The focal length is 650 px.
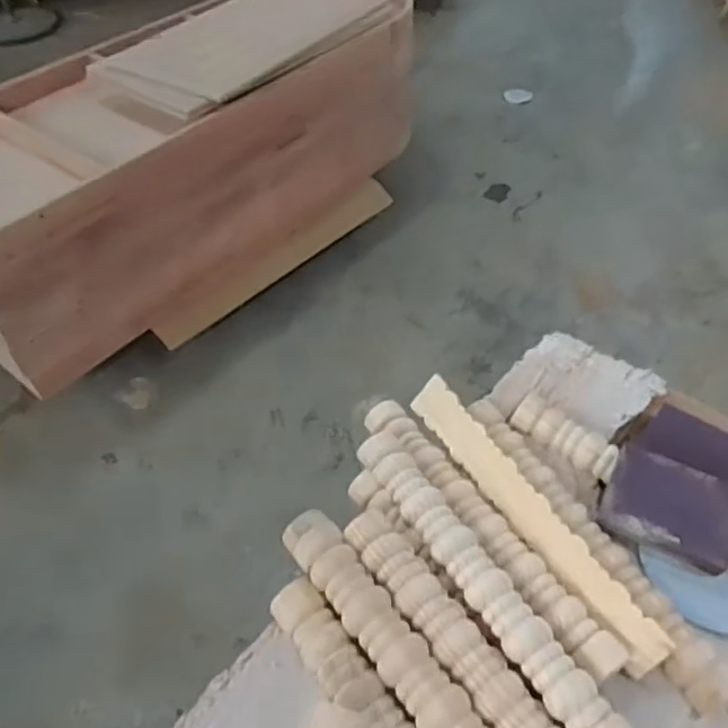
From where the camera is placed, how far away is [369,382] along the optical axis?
1.485 metres

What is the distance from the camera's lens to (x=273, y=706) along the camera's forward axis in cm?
43.9

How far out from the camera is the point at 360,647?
1.496 feet

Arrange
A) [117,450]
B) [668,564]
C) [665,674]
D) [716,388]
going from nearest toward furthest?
[665,674]
[668,564]
[117,450]
[716,388]

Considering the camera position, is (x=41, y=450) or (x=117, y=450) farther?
(x=117, y=450)

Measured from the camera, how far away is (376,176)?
1.863m

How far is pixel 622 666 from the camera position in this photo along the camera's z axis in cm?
45.4

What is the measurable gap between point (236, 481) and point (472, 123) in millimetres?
1422

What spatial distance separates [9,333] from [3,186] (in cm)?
45.7

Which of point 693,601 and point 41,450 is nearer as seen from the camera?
point 693,601

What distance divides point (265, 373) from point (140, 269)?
0.333 metres

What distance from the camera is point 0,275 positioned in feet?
3.528

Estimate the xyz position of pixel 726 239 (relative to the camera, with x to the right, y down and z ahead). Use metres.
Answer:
(0.981, -0.337, 1.767)

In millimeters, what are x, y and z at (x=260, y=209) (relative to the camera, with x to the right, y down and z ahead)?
(-246, -370, 1559)

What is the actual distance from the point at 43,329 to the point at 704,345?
138.2cm

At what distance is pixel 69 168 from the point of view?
125.0cm

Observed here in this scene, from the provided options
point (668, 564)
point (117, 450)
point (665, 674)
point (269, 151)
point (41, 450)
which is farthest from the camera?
point (269, 151)

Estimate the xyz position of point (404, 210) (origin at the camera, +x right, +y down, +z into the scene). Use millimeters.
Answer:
(112, -431, 1830)

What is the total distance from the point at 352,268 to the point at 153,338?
1.790 ft

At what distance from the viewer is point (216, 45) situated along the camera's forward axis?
5.059 feet

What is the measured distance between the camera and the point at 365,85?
180.7 cm

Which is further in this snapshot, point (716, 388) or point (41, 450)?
point (716, 388)

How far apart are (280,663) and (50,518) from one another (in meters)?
0.788
